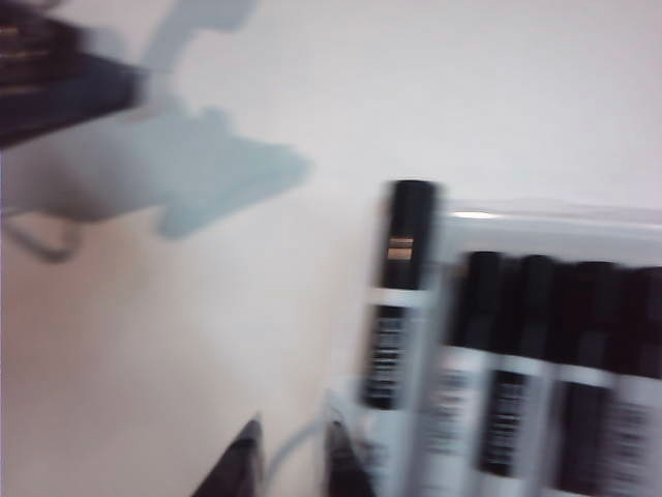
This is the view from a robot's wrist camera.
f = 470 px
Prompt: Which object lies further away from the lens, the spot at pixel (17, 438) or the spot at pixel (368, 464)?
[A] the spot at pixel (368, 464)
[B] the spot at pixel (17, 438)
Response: B

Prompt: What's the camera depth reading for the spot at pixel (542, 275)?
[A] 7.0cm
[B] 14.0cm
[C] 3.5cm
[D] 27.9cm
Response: B

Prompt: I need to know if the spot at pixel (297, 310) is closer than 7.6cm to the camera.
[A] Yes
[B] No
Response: B

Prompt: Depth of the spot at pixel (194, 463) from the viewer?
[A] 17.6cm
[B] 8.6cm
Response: A

